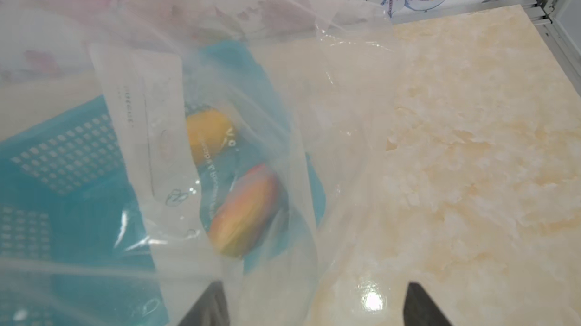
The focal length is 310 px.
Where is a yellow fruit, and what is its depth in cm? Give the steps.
Pixel: (243, 216)
Endpoints: (226, 198), (266, 223)
Size in pixels = √((266 − 226)² + (223 − 198)²) = 47 px
True size ≈ 5.2 cm
Distance = focal length × true size ÷ size in pixels = 310 × 5.2 ÷ 47 = 34.3 cm
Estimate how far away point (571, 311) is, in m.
0.317
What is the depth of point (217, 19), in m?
0.507
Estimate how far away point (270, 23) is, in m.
0.528
